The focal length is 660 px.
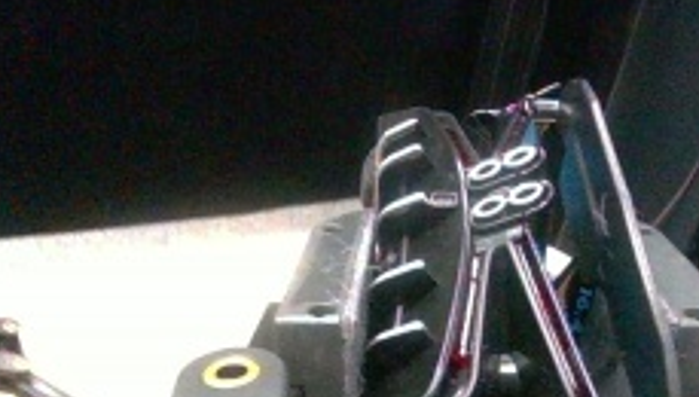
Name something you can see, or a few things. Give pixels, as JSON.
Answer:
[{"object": "car", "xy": [486, 297]}]

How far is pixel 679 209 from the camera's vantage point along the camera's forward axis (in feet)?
4.546

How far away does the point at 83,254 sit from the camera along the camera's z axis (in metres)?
0.633

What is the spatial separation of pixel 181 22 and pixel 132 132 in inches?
8.24

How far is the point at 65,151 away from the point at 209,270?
2.139 feet

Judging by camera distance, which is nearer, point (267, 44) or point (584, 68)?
point (267, 44)

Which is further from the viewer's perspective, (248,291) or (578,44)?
(578,44)

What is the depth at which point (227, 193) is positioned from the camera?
53.10 inches

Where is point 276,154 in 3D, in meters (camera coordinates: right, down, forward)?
(-0.143, -0.087, 1.360)

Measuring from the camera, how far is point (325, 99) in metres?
1.355

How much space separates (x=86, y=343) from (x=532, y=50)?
4.017ft

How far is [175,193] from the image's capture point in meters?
1.298

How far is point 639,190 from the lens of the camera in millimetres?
1421

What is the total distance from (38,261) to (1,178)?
608mm

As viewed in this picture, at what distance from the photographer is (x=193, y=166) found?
129.0 centimetres

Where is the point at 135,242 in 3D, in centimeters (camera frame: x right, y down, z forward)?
(-20.5, 4.4, 66.1)

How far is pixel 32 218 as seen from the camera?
119.4 cm
